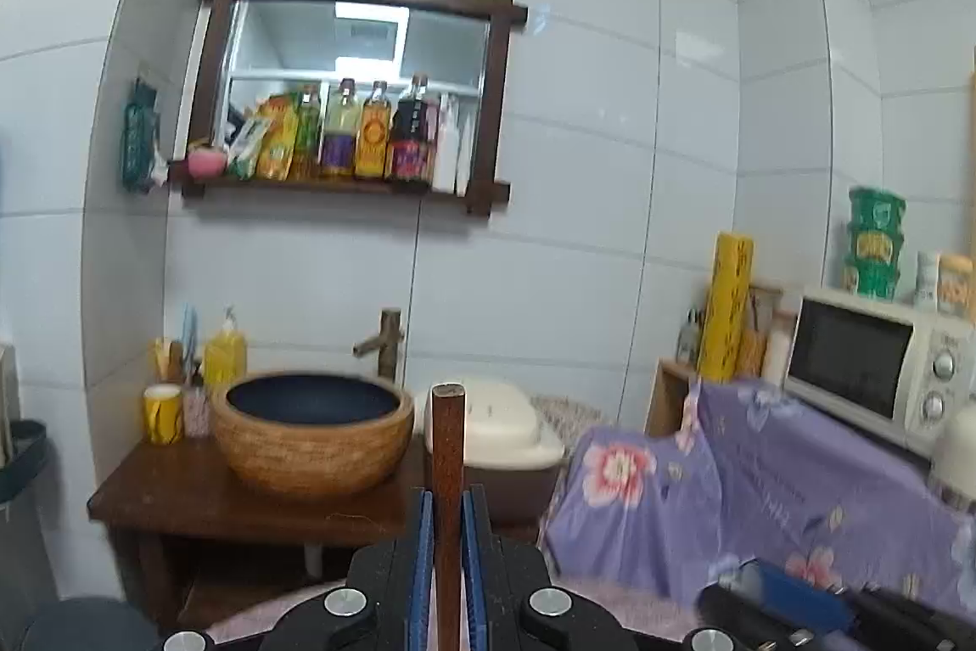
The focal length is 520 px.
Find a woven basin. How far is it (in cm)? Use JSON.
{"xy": [298, 434], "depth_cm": 78.4}
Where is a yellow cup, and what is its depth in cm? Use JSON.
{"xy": [160, 399], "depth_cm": 97.5}
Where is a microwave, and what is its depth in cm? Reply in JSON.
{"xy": [892, 368], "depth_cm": 69.9}
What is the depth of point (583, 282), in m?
1.27
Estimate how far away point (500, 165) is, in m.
1.16
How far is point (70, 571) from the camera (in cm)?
79.8
